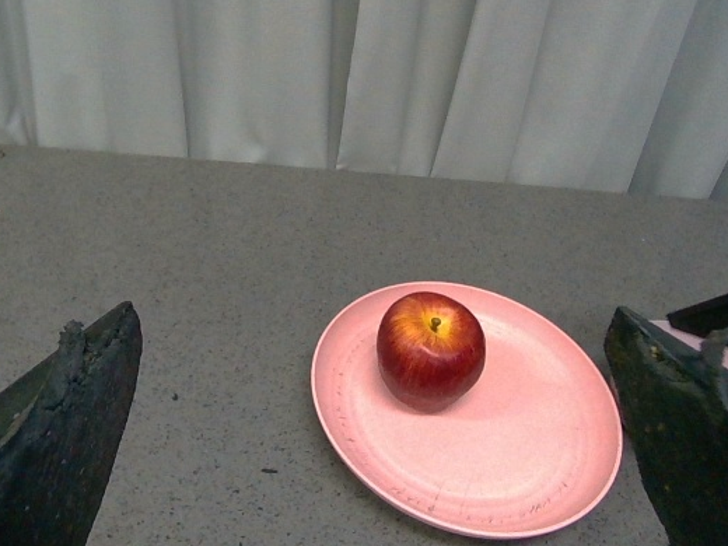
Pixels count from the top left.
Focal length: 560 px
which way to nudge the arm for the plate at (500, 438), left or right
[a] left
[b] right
[b]
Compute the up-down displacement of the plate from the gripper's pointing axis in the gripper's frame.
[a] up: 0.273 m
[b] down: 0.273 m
[b]
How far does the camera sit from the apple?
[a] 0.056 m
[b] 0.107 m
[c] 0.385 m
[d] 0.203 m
[c]
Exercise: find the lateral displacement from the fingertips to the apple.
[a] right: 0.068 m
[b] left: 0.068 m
[a]
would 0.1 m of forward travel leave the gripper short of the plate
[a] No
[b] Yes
[b]
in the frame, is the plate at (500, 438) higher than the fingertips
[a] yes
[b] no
[b]
